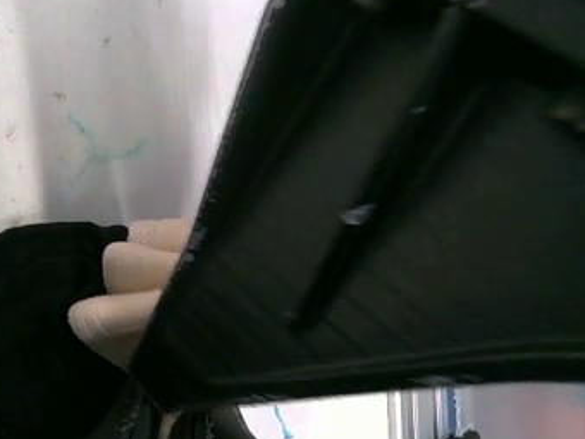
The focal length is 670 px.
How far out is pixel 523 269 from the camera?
83 millimetres

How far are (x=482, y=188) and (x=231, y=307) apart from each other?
0.041 m

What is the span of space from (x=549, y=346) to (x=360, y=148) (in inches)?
1.34

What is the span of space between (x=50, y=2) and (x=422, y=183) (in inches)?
3.72

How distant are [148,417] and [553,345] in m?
0.072

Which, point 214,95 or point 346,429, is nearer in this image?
point 214,95

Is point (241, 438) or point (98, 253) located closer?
point (241, 438)

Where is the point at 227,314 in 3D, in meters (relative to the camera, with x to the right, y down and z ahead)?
(-0.010, 0.015, 0.103)

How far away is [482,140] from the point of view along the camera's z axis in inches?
3.38

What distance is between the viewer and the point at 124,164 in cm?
15.7

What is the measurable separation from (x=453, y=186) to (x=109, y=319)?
0.227 ft

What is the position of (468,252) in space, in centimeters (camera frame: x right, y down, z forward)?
(2.2, 0.4, 8.6)

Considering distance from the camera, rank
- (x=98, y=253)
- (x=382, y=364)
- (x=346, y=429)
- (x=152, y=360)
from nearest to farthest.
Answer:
(x=382, y=364) < (x=152, y=360) < (x=98, y=253) < (x=346, y=429)

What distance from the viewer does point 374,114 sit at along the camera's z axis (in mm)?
91

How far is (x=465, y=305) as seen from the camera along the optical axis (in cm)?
8.5

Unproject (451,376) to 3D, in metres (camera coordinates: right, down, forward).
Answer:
(0.020, 0.020, 0.084)

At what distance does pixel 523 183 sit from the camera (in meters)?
0.084

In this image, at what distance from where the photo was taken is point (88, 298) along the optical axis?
0.127 meters

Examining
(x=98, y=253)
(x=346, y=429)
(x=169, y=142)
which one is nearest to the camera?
(x=98, y=253)

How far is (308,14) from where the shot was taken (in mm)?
88

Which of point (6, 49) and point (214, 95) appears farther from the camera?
point (214, 95)

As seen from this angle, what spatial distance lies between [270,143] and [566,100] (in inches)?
1.50

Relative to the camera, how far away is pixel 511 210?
8.4 cm
